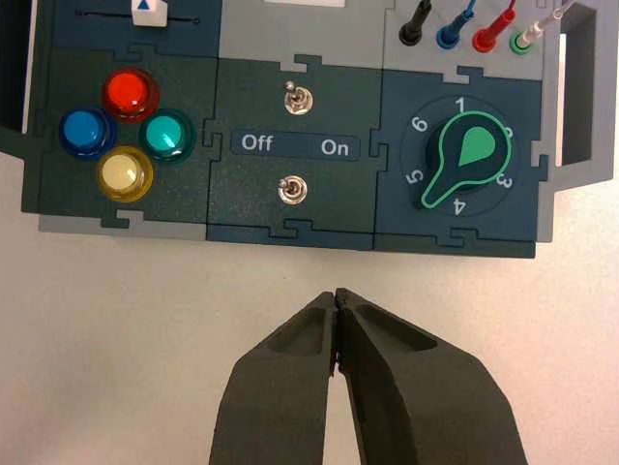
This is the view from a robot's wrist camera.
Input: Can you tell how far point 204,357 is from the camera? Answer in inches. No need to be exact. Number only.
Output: 13
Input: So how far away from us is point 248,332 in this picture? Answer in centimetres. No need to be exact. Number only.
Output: 33
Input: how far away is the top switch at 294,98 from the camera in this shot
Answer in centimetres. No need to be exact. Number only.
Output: 25
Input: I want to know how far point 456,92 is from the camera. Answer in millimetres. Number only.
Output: 251
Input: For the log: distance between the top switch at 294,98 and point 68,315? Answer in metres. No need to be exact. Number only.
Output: 0.25
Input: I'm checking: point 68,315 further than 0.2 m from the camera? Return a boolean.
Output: true
